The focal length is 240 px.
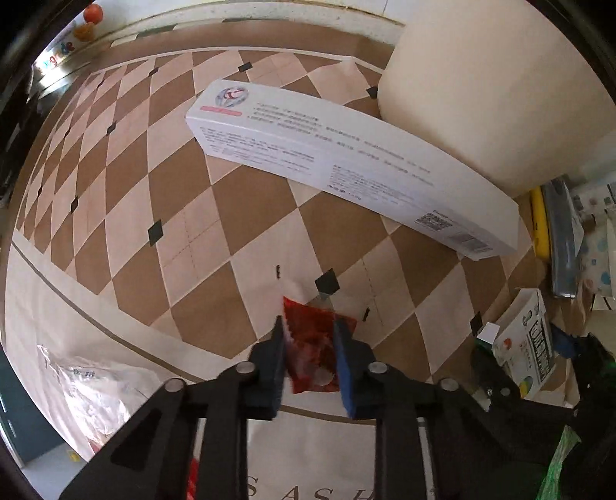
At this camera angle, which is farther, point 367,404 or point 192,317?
point 192,317

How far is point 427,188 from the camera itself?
11.7cm

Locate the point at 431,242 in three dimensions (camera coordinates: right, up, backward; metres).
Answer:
(0.099, 0.013, -0.165)

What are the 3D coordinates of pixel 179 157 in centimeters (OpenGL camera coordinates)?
(-10.9, 8.8, -16.5)

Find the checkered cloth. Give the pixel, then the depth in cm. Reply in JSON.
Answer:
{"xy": [184, 192], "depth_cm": 16.2}

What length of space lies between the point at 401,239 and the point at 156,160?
0.218 metres

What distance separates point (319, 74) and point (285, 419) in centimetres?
31.1

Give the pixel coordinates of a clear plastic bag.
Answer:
[96,388]

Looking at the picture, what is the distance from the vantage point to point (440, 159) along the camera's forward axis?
117 millimetres

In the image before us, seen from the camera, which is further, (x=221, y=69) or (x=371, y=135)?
(x=221, y=69)

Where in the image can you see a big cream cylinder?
(492, 96)

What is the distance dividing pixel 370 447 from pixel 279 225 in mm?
195

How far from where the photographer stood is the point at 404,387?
0.065 m

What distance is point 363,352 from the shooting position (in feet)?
0.299

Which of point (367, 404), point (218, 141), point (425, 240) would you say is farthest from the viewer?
point (425, 240)

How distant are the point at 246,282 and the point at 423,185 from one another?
12.9cm

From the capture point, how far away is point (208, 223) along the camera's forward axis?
16.0cm

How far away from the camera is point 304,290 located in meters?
0.157

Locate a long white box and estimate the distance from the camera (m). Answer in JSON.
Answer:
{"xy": [347, 165], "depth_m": 0.126}

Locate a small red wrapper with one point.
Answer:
[313, 348]

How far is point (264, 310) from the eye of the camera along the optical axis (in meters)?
0.153

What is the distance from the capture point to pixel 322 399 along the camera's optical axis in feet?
0.479
